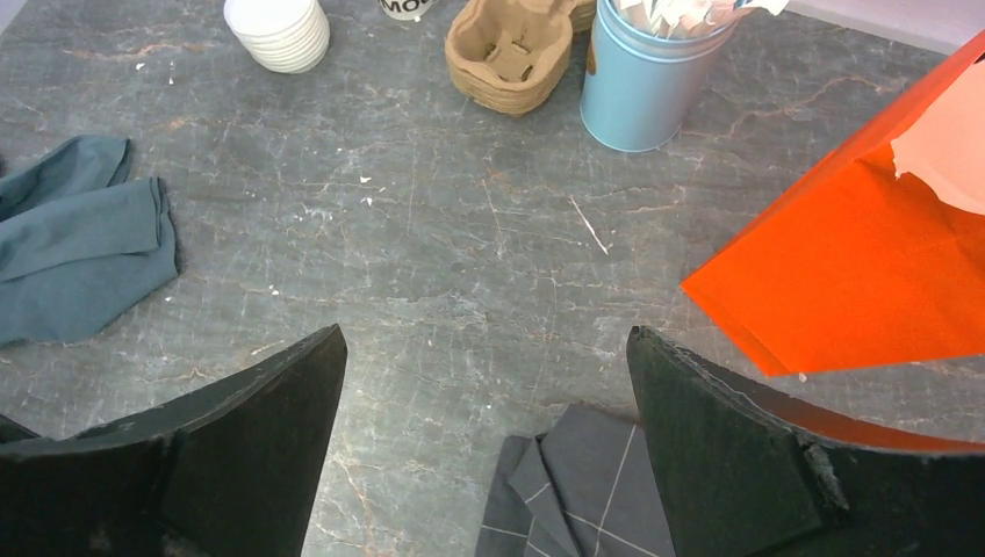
**Question:** Would the orange bag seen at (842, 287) remain out ahead of the end effector after it moves 7 inches forward?
[A] Yes
[B] No
**Answer:** B

**Question:** Distance from the jaw tips to the grey checked cloth seen at (573, 504) along the approach axis?
[A] 1.9 inches
[B] 1.0 inches
**Answer:** B

**Question:** Figure out the distance from the fingertips to the brown pulp cup carrier.
[A] 9.1 inches
[B] 60.1 inches
[C] 32.1 inches
[D] 17.1 inches
**Answer:** D

